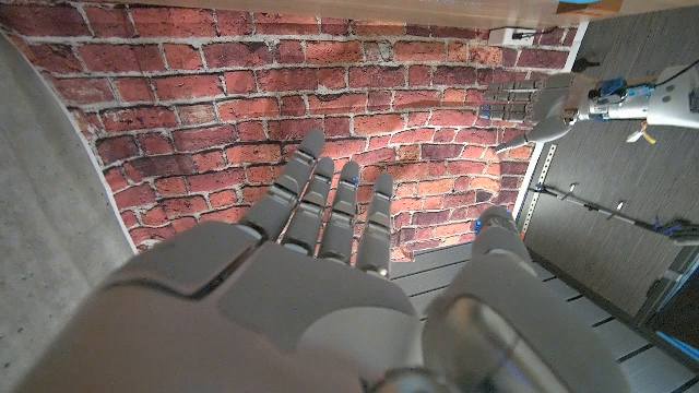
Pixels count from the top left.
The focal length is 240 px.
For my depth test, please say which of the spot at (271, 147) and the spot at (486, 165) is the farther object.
The spot at (486, 165).
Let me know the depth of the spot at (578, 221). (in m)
Around 1.78 metres.
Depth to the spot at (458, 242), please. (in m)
Around 1.19 metres.
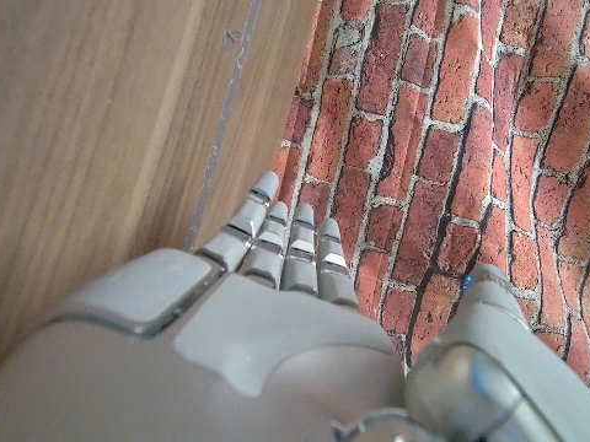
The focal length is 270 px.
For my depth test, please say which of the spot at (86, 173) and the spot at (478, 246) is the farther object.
The spot at (478, 246).
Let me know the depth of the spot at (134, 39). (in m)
Around 0.14 metres.
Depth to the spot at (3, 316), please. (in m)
Around 0.11 metres.
